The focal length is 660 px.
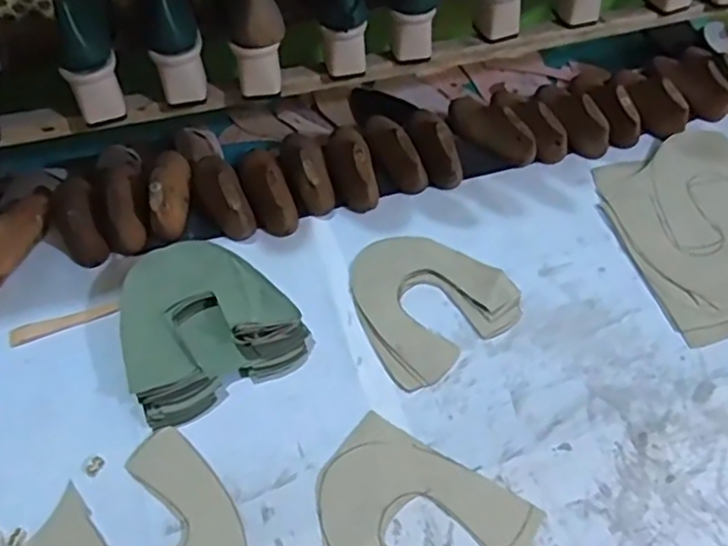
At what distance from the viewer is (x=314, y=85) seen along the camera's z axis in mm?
792

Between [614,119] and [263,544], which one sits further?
[614,119]

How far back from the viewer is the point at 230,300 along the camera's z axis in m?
0.69

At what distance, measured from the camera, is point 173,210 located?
2.542 ft

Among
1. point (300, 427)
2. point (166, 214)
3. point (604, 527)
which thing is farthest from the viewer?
point (166, 214)

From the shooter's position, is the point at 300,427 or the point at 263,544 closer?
the point at 263,544

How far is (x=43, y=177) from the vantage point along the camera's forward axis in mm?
917

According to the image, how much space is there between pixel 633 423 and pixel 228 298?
420 mm

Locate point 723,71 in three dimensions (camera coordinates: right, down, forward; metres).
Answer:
(0.473, -0.265, 0.859)

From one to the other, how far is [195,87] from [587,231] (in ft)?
1.57

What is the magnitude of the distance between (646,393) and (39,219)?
70.4cm

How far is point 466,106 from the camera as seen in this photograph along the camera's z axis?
0.87 meters

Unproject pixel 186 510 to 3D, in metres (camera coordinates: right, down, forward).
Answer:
(-0.158, 0.212, 0.595)

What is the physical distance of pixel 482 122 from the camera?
845 mm

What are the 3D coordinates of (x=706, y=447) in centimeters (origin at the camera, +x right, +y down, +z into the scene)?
(32.1, 16.4, 61.3)

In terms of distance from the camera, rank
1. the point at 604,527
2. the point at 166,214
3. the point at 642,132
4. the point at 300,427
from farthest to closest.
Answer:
1. the point at 642,132
2. the point at 166,214
3. the point at 300,427
4. the point at 604,527

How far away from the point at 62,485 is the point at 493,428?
40.2cm

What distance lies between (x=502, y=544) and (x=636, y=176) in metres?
0.49

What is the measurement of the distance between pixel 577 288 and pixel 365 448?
29.9 centimetres

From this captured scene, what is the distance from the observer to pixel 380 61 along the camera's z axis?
0.81m

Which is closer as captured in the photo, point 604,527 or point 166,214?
point 604,527

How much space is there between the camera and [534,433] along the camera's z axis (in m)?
0.63

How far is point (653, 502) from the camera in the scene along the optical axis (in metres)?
0.58
